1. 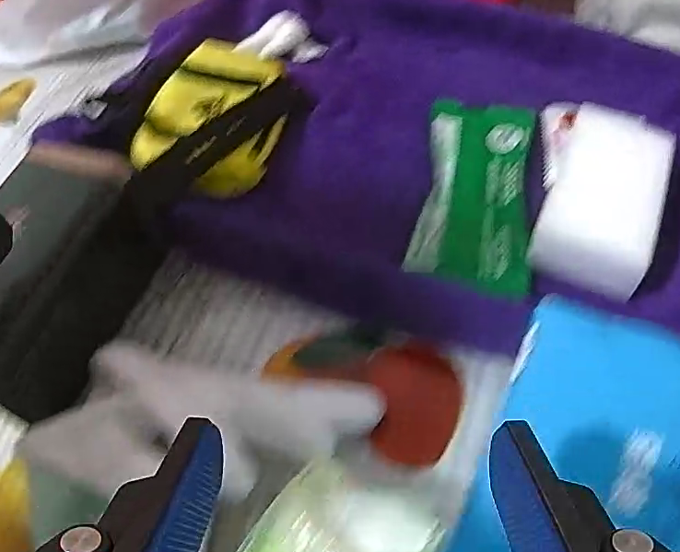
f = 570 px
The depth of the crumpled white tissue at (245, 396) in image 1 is 21 cm.
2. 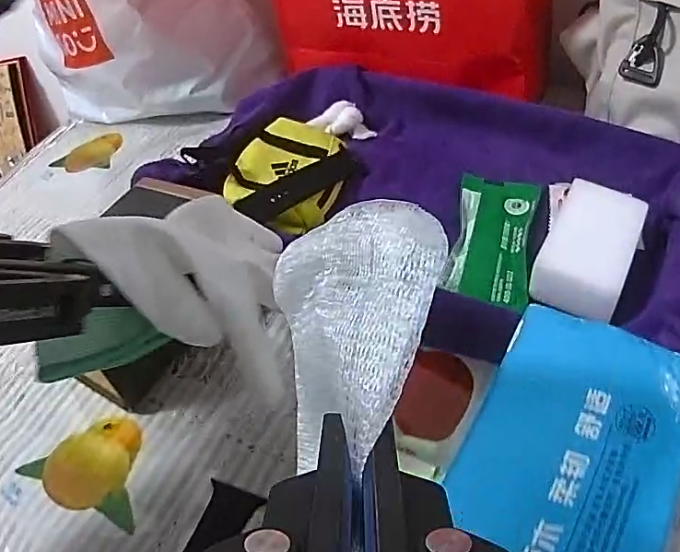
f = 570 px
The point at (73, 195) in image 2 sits 47 cm from the camera.
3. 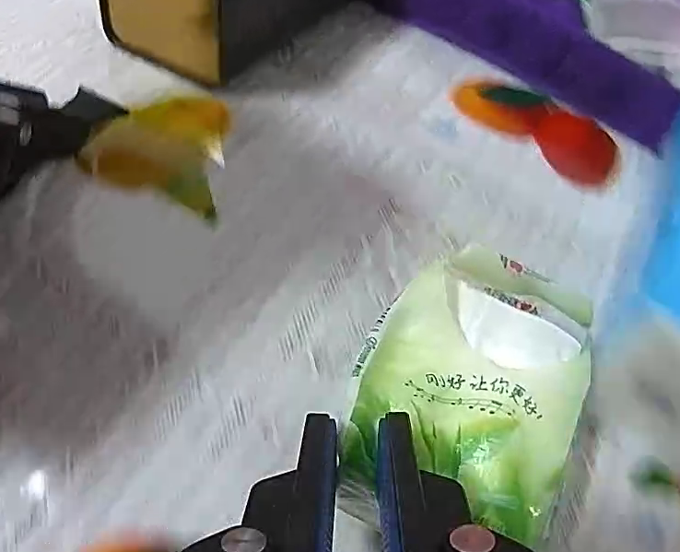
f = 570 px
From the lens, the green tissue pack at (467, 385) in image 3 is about 13 cm away.
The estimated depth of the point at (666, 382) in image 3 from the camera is 13 cm.
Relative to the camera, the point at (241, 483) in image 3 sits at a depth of 14 cm.
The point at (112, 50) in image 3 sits 24 cm from the camera.
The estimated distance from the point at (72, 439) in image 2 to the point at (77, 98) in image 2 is 43 cm.
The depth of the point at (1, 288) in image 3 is 16 cm.
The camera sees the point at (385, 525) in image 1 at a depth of 17 cm.
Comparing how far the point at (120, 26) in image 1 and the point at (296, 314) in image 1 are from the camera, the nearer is the point at (296, 314) in image 1.
